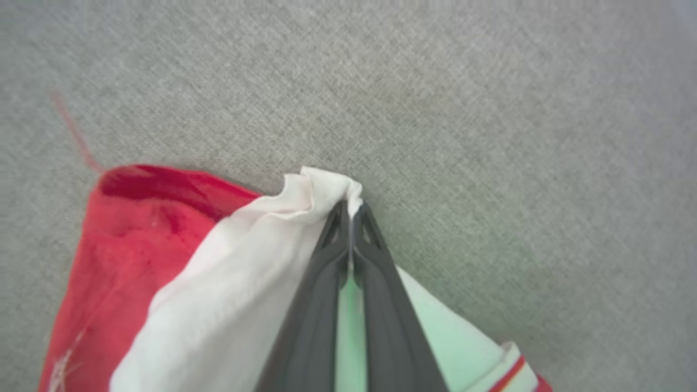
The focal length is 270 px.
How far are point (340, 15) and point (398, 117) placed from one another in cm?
3.9

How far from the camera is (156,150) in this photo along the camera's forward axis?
0.084 metres

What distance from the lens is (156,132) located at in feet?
0.272

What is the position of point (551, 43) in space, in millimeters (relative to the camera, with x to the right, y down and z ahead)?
(81, -59, 101)

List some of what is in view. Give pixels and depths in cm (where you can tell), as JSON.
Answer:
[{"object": "shirt", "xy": [126, 244], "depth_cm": 8.7}, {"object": "white sleeve", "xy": [228, 283]}]

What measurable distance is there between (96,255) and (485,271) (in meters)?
0.142

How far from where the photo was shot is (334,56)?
0.288 feet

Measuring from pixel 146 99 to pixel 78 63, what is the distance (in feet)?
0.077

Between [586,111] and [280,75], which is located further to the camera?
[586,111]

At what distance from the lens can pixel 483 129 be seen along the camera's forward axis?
0.099 m

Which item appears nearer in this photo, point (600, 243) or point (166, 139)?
point (166, 139)

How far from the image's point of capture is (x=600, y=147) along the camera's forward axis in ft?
0.358

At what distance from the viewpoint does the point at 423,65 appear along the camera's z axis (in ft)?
0.304

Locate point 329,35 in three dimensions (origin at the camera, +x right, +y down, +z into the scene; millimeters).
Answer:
(-6, -52, 87)

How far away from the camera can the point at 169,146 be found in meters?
0.084

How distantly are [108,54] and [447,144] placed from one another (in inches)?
4.53

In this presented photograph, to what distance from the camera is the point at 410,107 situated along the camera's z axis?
9.3cm

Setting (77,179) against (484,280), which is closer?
(77,179)
